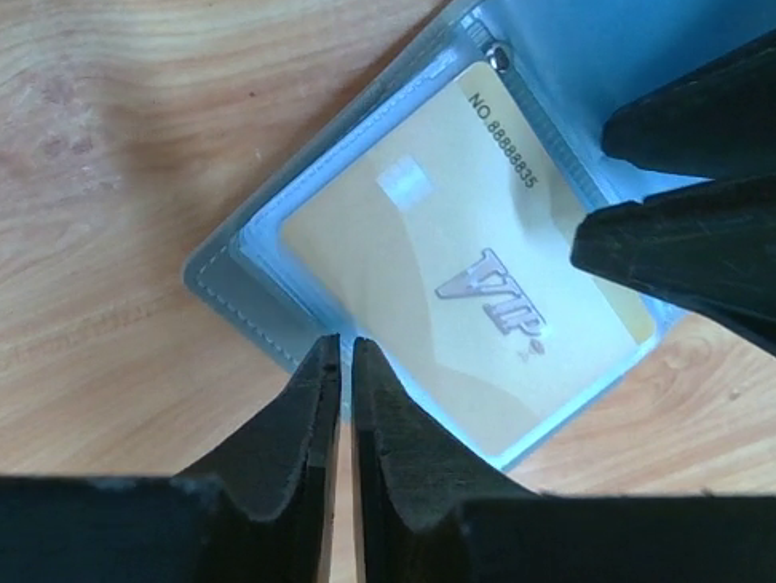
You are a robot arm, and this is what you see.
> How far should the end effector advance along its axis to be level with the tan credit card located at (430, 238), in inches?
Around 0.8 in forward.
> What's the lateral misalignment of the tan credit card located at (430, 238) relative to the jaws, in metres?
About 0.019 m to the right, I think.
